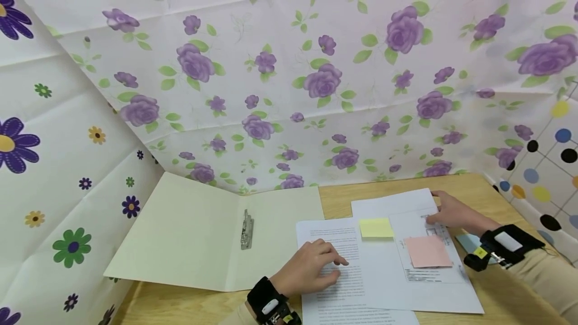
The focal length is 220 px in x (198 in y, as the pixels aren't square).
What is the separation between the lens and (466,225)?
451 mm

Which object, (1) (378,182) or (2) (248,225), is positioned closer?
(2) (248,225)

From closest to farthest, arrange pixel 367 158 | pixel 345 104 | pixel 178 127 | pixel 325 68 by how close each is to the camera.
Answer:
pixel 325 68 < pixel 345 104 < pixel 178 127 < pixel 367 158

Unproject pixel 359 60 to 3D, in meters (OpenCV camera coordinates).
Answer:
(0.148, -0.244, 0.475)

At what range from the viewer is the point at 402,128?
1.943ft

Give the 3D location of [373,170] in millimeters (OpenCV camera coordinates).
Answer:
(257, 26, 685)

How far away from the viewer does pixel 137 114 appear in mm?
529

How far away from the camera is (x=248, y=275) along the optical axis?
0.53 meters

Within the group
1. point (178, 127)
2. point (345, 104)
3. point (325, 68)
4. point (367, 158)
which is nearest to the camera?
point (325, 68)

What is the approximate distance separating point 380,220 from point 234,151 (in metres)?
0.46

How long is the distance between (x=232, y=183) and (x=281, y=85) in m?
0.39

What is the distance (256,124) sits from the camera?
0.60 meters

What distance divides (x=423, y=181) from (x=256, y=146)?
1.763 feet

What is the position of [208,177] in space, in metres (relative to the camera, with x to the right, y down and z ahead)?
(-0.269, 0.051, 0.725)

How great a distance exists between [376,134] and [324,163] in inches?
6.97

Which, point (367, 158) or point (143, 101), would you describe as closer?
point (143, 101)

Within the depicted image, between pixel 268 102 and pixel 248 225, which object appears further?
pixel 248 225

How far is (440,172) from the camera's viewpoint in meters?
0.70

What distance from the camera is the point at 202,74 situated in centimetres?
51.3

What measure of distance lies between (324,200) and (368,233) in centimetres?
16.4

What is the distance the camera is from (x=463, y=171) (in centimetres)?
68.2

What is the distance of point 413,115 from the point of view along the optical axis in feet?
1.88

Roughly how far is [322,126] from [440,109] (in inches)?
11.74
